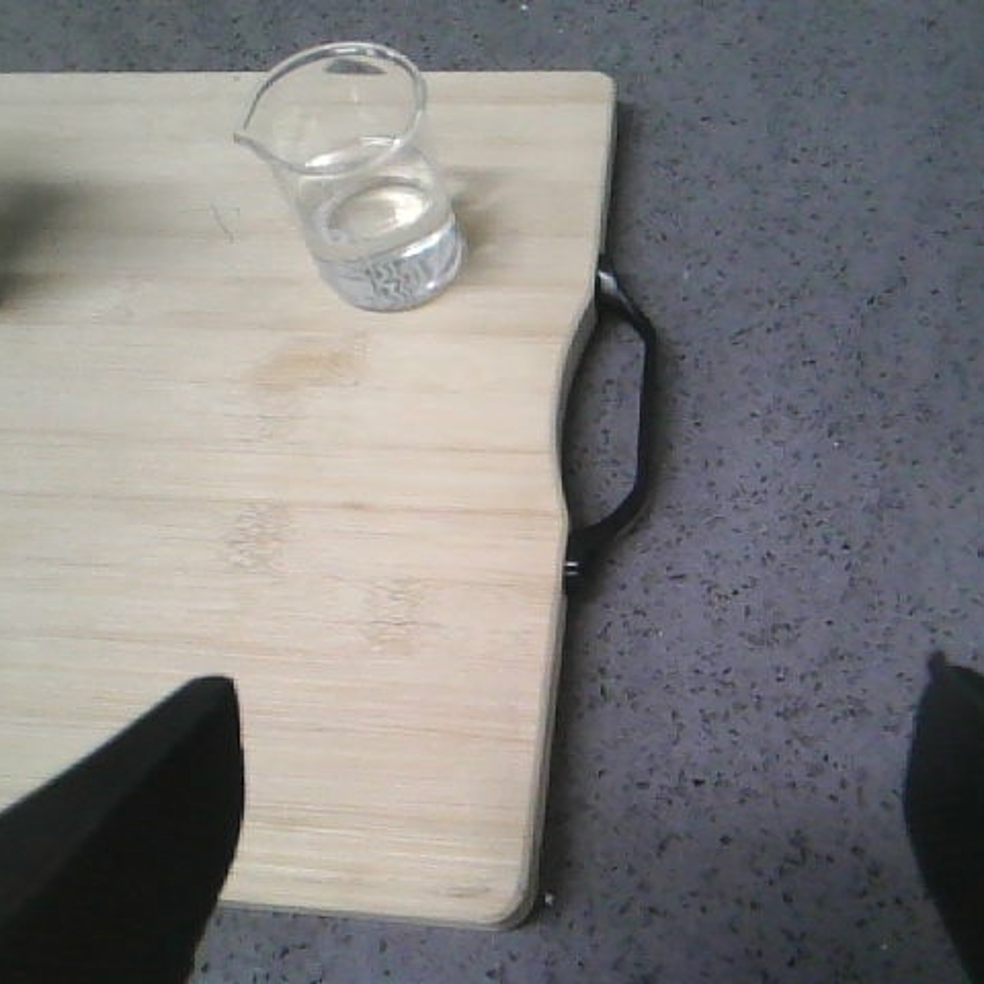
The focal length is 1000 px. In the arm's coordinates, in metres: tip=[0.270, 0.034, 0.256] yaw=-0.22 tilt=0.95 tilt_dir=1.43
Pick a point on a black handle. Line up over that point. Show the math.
Black handle: pixel (587, 542)
Going straight down, the gripper lands at: (666, 941)
Error right in the picture ≈ -0.013 m
Error up in the picture ≈ 0.096 m
Picture right, in the arm's axes = (cos(yaw), sin(yaw)) = (cos(-0.22), sin(-0.22)) = (0.976, -0.218)
Picture up, in the arm's axes = (-sin(yaw), cos(yaw)) = (0.218, 0.976)
Move = error right · picture right + error up · picture up = -0.013 · (0.976, -0.218) + 0.096 · (0.218, 0.976) = (0.008, 0.097) m
New position = tip + move = (0.270, 0.034) + (0.008, 0.097) = (0.278, 0.131) m
Length of the move = √(0.008² + 0.097²) = 0.097 m
Lined up before the move (within 0.02 m)? 0.097 ≥ 0.02, so no
